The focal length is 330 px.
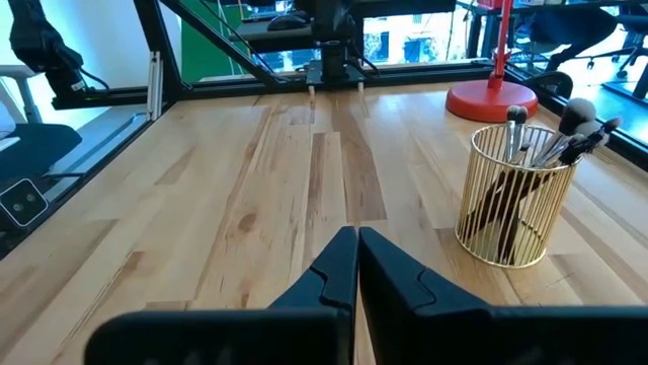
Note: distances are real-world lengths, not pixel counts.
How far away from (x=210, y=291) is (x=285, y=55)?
36.47 inches

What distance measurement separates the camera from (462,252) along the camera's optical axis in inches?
11.91

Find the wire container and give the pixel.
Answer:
[511, 219]

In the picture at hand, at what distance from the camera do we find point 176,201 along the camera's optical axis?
15.80 inches

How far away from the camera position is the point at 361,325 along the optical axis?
247mm

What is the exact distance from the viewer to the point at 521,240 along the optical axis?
0.28 meters

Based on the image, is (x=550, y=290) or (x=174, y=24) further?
(x=174, y=24)

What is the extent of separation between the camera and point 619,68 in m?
3.02

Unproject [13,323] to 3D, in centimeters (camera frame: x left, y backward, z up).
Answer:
(26.0, -26.6, -11.5)

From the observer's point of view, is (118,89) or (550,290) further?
(118,89)

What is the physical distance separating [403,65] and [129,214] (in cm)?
66.1

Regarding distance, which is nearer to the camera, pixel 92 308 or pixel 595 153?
pixel 92 308

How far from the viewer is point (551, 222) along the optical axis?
276 millimetres

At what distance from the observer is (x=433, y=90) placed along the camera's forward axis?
0.68 meters

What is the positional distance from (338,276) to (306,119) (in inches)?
21.33

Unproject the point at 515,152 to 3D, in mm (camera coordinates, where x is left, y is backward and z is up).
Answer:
(-148, -261, 25)

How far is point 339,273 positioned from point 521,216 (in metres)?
0.26

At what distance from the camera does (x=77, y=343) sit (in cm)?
24.8
